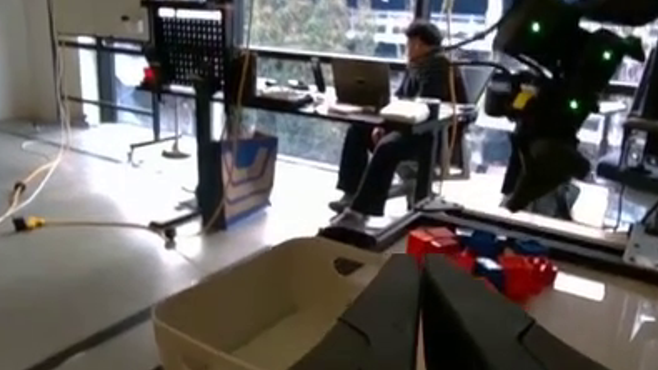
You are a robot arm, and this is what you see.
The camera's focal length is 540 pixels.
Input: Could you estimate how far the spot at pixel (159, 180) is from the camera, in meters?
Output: 3.786 m
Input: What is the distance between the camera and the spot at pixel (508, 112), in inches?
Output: 22.4 in
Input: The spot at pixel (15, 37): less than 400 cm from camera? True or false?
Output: False
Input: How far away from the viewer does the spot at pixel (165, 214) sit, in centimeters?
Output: 320.7 cm
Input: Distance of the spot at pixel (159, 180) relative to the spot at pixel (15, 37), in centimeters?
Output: 233.9 cm
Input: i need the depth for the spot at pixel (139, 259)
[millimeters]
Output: 2617 mm
